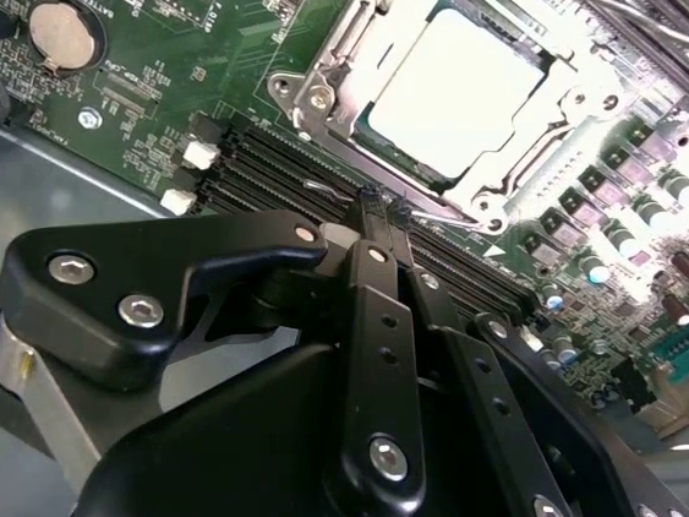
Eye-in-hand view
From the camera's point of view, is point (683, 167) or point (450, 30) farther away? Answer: Point (683, 167) is deeper.
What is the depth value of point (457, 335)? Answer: Approximately 101mm.
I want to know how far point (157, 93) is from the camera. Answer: Approximately 163mm.
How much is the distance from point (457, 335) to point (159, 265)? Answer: 59mm
